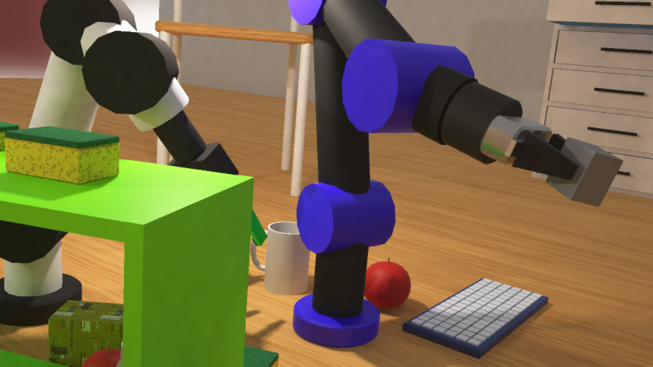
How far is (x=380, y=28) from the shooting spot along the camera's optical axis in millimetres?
745

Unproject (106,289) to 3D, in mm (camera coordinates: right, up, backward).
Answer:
(-367, -177, -1056)

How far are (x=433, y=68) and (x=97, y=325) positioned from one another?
0.505 metres

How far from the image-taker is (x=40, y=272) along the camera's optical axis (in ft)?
3.019

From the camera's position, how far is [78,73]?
2.828ft

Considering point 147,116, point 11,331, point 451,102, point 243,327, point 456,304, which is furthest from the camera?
point 456,304

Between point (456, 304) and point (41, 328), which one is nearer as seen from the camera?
point (41, 328)

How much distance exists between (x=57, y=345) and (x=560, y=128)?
202.6 centimetres

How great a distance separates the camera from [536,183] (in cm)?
231.7

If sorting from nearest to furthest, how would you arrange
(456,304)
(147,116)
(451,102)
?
(451,102) < (147,116) < (456,304)

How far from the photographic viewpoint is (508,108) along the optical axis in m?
0.622

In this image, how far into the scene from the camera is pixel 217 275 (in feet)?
1.981

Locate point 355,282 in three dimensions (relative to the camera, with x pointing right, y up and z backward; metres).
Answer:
(0.042, -0.146, -0.927)

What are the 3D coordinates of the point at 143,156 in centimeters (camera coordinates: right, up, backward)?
(-64.2, 9.4, -222.1)

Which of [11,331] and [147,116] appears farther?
[11,331]

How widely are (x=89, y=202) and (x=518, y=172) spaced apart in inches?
87.52

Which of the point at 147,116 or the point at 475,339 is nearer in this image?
the point at 147,116

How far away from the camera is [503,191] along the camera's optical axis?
2136 mm

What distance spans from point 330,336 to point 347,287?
0.245ft

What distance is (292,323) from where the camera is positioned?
97.0 centimetres

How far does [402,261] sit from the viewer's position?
132.5 cm

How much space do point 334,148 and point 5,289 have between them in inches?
20.80

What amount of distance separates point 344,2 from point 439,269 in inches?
25.98
